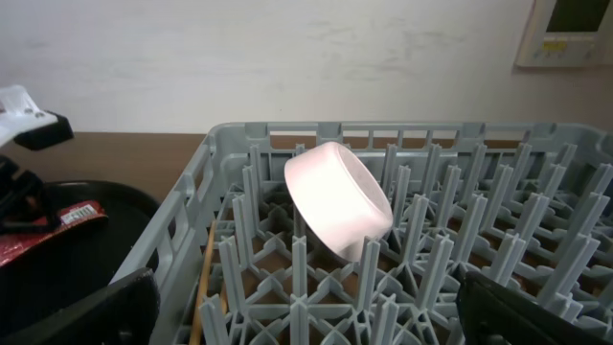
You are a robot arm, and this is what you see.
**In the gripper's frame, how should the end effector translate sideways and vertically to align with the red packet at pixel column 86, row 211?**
You'd move 0.279 metres to the left and 0.139 metres down.

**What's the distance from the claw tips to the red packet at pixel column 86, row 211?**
0.408 metres, roughly.

